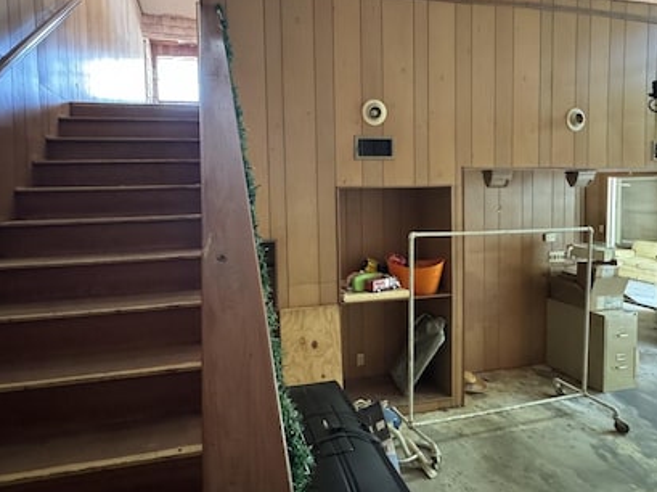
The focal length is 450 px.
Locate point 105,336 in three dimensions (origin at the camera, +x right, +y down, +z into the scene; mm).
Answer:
(-850, 337, 1711)

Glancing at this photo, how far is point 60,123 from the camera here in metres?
2.94

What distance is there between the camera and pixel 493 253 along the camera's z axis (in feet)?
15.0

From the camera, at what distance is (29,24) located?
249 centimetres

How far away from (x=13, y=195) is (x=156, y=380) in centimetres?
142

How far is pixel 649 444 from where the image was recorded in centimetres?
345

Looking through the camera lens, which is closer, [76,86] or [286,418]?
[286,418]

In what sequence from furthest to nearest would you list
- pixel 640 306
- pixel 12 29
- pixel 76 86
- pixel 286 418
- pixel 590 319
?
1. pixel 640 306
2. pixel 590 319
3. pixel 76 86
4. pixel 12 29
5. pixel 286 418

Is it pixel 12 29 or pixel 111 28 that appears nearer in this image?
pixel 12 29

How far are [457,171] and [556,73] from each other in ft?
4.10

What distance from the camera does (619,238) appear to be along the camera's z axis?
8094 mm

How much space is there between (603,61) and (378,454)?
3793mm

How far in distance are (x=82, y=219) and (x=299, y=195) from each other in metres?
1.50

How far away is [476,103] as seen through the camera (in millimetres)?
3606

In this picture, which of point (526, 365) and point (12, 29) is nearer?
point (12, 29)

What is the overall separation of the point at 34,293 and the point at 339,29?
257 centimetres

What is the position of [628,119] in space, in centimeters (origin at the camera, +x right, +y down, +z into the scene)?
(267, -114, 412)

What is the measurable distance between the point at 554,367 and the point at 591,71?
110 inches

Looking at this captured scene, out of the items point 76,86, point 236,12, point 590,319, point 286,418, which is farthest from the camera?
point 590,319

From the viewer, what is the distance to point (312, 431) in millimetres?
2219

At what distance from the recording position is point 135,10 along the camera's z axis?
22.5ft

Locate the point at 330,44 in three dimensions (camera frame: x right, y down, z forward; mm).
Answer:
(5, -1462, 3177)

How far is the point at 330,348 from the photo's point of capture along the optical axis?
342 cm
